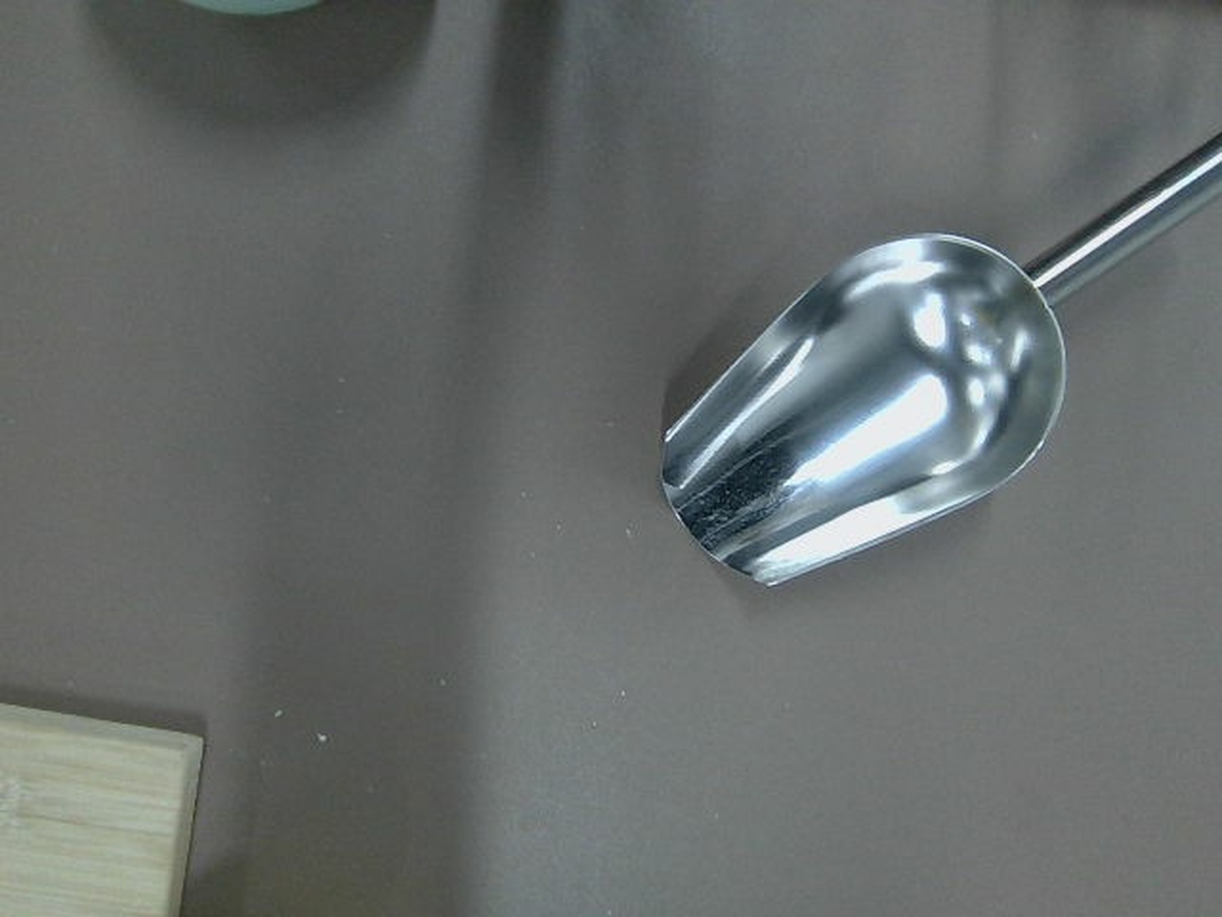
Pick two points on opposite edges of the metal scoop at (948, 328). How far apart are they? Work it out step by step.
Physical size: about 9.4 cm
Edges: (909, 237), (1013, 475)
Apparent size = sqrt((1013 - 909)^2 + (475 - 237)^2) = 260 px
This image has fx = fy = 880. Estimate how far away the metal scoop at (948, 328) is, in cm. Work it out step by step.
Depth = focal length * physical size / apparent size = 880 * 9.4 / 260 = 31.8 cm
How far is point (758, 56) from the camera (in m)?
0.348
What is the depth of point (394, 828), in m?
0.346
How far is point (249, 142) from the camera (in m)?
0.341
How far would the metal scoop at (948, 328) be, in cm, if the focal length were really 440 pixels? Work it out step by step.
Depth = focal length * physical size / apparent size = 440 * 9.4 / 260 = 15.9 cm
